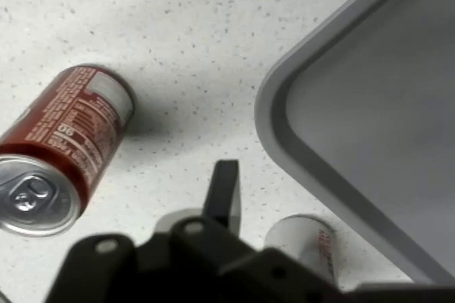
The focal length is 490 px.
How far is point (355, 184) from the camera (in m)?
0.367
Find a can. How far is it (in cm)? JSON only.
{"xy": [42, 168], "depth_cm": 24.0}
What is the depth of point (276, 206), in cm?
38.4
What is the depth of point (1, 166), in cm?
24.0
